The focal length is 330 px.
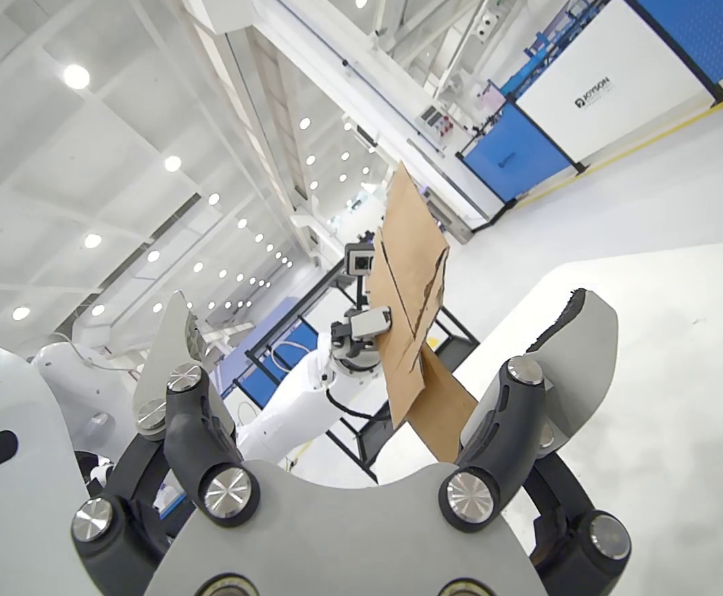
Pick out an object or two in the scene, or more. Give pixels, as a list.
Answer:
- carton (408,263)

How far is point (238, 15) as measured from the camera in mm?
2448

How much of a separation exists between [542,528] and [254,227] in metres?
6.328

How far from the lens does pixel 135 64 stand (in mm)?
2643

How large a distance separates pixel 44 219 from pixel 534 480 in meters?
4.374

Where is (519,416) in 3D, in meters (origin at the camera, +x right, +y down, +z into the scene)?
(0.035, 0.027, 0.074)

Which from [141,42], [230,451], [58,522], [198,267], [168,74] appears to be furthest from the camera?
[198,267]

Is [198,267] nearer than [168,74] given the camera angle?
No

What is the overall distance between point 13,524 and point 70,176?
12.867ft

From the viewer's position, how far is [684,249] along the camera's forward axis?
0.422m

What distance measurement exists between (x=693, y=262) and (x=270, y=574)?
57.2 centimetres

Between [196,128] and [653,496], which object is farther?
[196,128]

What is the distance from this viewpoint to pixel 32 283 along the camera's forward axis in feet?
11.097

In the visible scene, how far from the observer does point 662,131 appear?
2467 millimetres

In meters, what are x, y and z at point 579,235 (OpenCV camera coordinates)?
(1.659, -0.470, 2.418)

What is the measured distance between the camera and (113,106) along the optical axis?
2768mm

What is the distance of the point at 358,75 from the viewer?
2.979 metres

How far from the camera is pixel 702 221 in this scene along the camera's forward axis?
146.2 centimetres
